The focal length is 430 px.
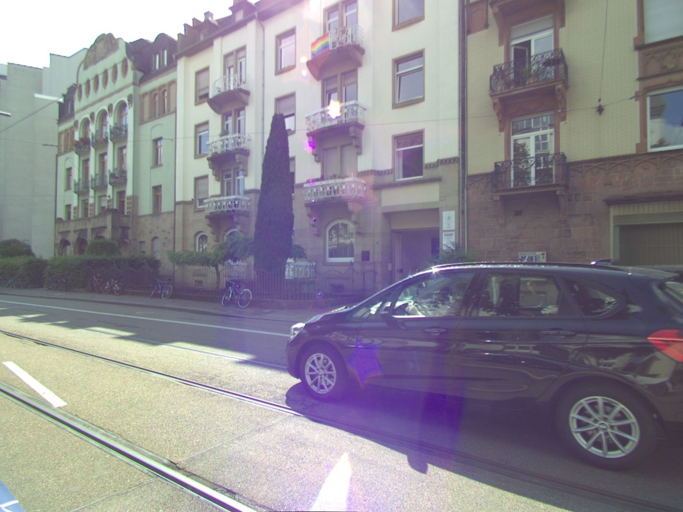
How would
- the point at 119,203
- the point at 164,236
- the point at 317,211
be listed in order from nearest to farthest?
the point at 317,211 < the point at 164,236 < the point at 119,203

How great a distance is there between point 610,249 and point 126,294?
68.7 feet

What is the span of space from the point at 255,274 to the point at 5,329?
36.9 ft

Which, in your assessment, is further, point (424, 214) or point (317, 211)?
point (317, 211)

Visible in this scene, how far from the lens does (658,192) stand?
13699mm

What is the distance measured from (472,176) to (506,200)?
5.40 ft

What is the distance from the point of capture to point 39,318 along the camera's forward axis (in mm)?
12516

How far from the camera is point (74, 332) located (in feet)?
31.8

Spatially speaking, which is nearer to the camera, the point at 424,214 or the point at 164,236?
the point at 424,214

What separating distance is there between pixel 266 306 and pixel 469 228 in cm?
866

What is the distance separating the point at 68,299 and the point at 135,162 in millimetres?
15138

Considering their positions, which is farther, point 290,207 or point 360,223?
point 360,223

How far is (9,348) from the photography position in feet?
24.3

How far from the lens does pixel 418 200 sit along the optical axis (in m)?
18.6

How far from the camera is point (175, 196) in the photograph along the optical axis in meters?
28.6

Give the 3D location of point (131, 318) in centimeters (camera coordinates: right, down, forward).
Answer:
(-644, 188, 1266)

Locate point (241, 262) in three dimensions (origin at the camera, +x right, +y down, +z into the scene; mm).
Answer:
(-4720, 303, 19854)

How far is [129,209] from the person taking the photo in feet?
102

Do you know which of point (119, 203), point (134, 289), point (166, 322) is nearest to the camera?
point (166, 322)

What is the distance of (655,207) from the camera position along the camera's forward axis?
1435 cm

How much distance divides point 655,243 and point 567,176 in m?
3.32

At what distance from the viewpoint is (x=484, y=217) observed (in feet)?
56.7

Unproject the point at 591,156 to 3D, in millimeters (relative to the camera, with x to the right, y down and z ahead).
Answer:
(8583, -3341, 15347)
